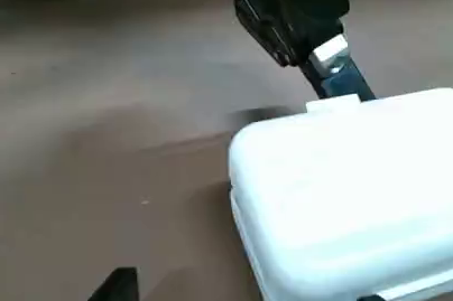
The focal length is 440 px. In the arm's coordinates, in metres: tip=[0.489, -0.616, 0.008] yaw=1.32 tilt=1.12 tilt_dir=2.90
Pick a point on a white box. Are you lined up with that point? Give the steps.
White box: pixel (404, 198)
Spot straight below the gripper: (254, 277)
Gap right in the image: about 0.051 m
Gap up in the image: about 0.006 m
Image right, in the arm's axes = (cos(yaw), sin(yaw)) = (cos(1.32), sin(1.32)) = (0.248, 0.969)
Image up, in the arm's axes = (-sin(yaw), cos(yaw)) = (-0.969, 0.248)
Move = gap right * image right + gap up * image up = 0.051 * (0.248, 0.969) + 0.006 * (-0.969, 0.248) = (0.007, 0.051) m
Target = tip + move = (0.489, -0.616) + (0.007, 0.051) = (0.496, -0.565) m
Length of the move = sqrt(0.007^2 + 0.051^2) = 0.051 m
Lined up (within 0.02 m)? 0.051 >= 0.02, so no
